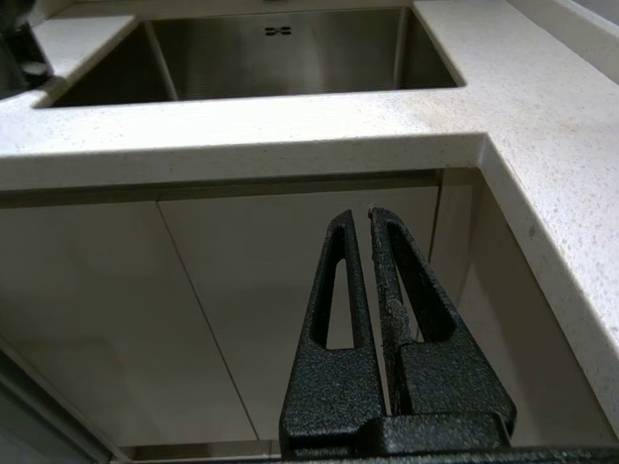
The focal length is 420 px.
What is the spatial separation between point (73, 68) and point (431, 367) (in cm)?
66.9

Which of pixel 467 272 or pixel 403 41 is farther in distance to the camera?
pixel 403 41

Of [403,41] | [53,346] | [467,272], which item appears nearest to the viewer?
[467,272]

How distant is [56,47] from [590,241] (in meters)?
0.756

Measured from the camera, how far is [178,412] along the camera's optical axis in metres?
0.823

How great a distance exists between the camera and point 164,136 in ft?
1.388

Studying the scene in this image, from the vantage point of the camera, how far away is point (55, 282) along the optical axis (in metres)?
0.566

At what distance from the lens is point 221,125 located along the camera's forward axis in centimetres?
43.1

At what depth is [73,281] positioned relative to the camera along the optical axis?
564 millimetres

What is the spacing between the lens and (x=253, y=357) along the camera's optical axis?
68.7 centimetres

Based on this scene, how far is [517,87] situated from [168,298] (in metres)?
0.516

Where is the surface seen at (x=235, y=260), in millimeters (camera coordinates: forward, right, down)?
(533, -94, 37)

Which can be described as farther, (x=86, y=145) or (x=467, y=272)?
(x=467, y=272)

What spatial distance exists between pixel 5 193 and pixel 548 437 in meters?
0.583

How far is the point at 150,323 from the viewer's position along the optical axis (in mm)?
628

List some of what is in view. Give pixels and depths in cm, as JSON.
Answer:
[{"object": "counter", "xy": [598, 194], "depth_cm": 30.4}, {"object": "pale cabinet doors", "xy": [243, 290], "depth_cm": 57.2}]

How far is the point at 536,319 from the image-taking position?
0.328 metres

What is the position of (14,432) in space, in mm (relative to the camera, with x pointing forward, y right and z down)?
(747, -513, 349)
